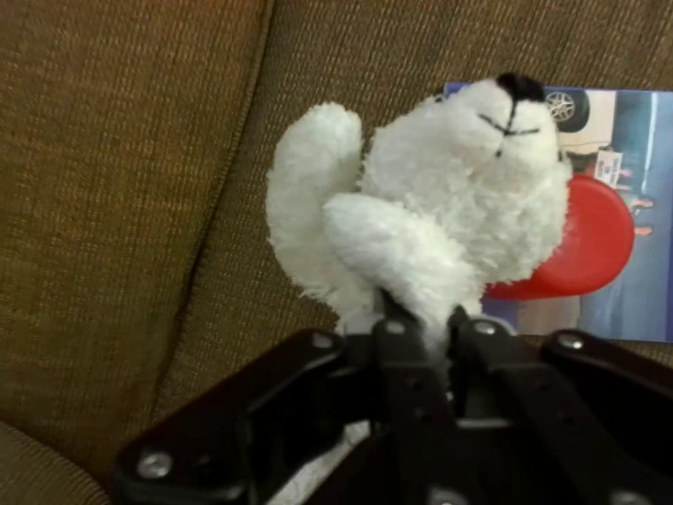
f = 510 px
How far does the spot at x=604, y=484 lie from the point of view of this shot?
roughly 7.3cm
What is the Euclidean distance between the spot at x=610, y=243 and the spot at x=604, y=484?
roughly 19.5cm
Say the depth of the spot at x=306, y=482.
roughly 11.5cm
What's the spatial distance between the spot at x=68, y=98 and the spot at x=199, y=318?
roughly 16.5cm
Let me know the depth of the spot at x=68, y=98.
roughly 31.9cm
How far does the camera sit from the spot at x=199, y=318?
roughly 35.3cm
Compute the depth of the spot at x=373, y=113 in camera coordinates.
roughly 33.3cm
